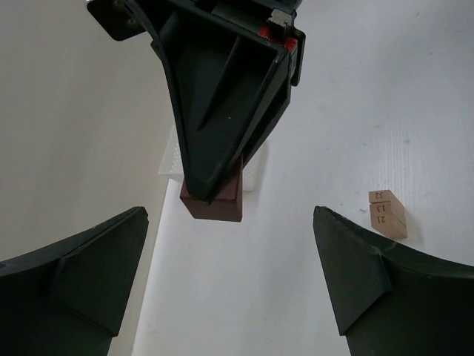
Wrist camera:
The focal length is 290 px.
Input: If the dark reddish-brown block seen at (226, 207) tows the light tan block seen at (386, 224) behind it, which way is the pair heading in the image, left or right?
Output: left
Input: Which direction, as seen by the camera, would carry the light tan block seen at (386, 224) away from the dark reddish-brown block seen at (226, 207) rather than toward it: right or left?
Output: right
